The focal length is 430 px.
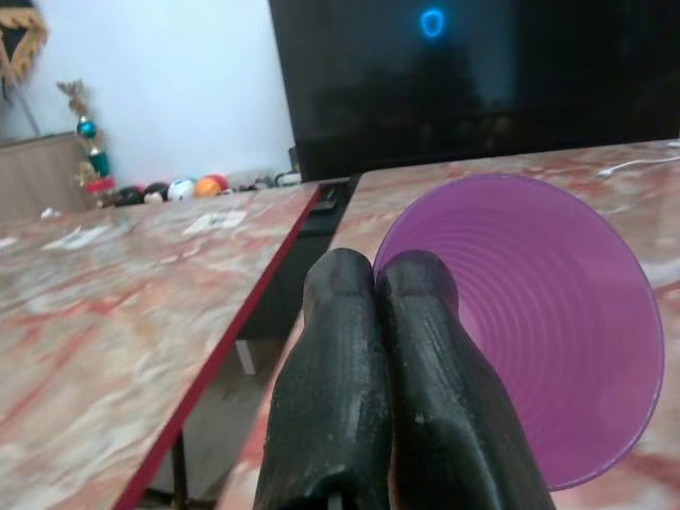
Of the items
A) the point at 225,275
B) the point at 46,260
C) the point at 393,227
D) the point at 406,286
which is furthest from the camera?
the point at 46,260

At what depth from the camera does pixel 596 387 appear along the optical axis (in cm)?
11.3

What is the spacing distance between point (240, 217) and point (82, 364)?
1.386 ft

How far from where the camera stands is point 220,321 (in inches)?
17.22

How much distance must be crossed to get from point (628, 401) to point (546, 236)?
0.048 metres

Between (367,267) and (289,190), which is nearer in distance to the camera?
(367,267)

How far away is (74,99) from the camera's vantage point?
144.8 cm

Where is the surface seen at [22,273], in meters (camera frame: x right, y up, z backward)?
(-0.509, -0.029, -0.677)

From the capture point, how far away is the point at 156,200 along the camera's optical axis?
1.470 metres

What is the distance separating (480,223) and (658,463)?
0.611ft

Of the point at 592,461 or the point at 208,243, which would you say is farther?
the point at 208,243

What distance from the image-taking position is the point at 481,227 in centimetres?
13.5

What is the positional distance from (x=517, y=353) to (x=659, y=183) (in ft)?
1.953

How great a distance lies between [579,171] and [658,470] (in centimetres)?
57.7

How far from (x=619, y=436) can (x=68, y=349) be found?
479 mm

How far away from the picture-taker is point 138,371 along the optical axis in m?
0.376

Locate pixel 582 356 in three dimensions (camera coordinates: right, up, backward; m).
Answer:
(0.067, -0.029, -0.121)

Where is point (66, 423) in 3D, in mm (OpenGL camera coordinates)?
(-212, -128, -326)

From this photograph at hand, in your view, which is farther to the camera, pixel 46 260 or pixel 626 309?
pixel 46 260

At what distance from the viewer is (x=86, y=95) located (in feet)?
4.774

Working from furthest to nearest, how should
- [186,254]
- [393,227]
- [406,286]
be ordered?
[186,254]
[393,227]
[406,286]

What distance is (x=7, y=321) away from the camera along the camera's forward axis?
20.33 inches

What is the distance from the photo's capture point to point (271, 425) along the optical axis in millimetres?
65
